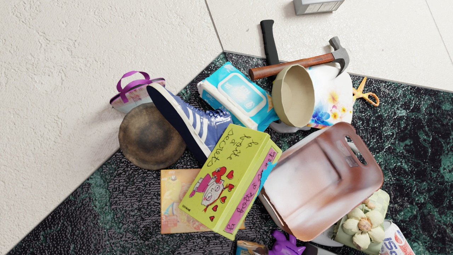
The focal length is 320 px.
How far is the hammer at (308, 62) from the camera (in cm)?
85.5
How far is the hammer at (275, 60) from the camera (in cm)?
88.6
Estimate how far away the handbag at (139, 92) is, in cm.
75.2
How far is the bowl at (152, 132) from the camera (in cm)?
79.2
